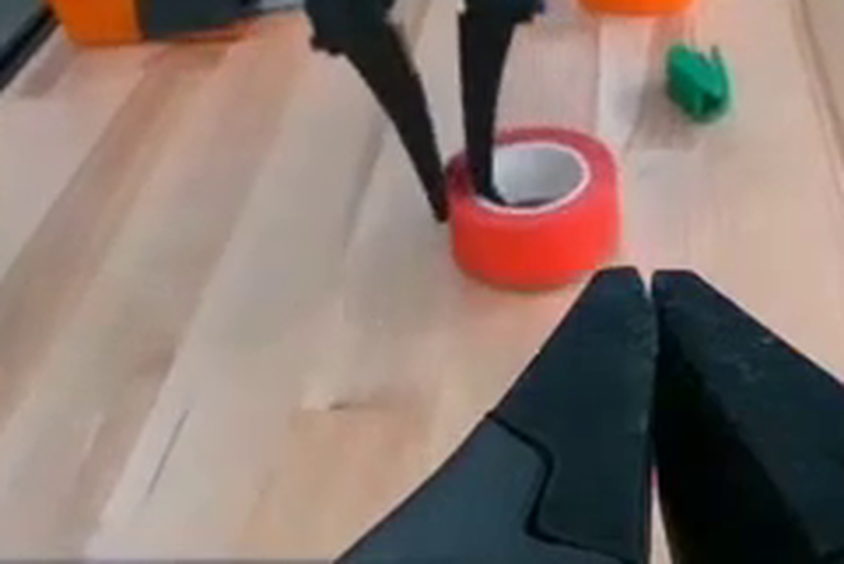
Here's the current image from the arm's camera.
Measured across, the orange tape roll at (534, 243) comes to 58 millimetres.
